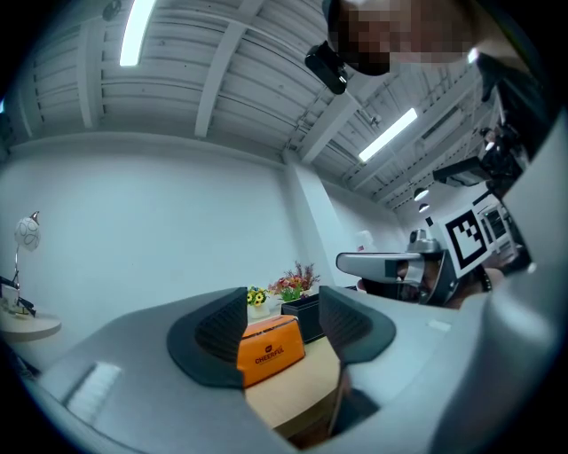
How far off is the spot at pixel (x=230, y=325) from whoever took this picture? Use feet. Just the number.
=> 0.2
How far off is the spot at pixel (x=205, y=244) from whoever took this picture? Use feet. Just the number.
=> 3.5
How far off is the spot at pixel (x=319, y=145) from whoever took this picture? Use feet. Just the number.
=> 6.1
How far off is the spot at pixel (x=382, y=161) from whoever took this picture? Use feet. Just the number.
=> 8.1
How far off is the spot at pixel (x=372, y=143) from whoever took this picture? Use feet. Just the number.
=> 5.7
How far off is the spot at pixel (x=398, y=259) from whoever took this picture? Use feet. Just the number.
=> 0.4
